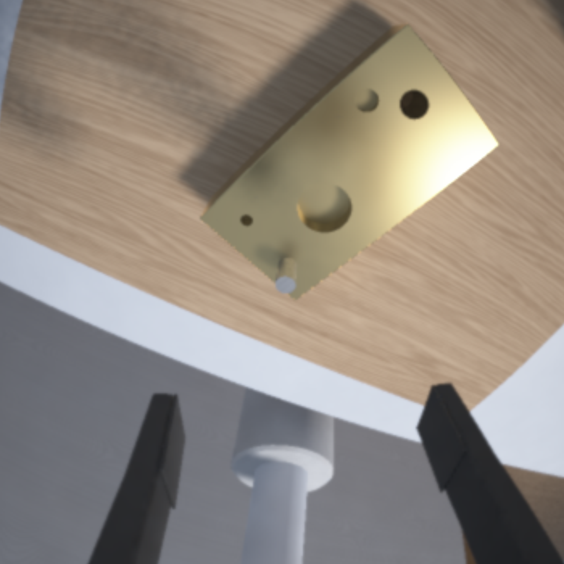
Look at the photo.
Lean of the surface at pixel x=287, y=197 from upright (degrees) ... 90
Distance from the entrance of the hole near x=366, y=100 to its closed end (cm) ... 0.5
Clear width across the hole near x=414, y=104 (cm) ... 1.2
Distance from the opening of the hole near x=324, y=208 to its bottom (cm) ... 0.9
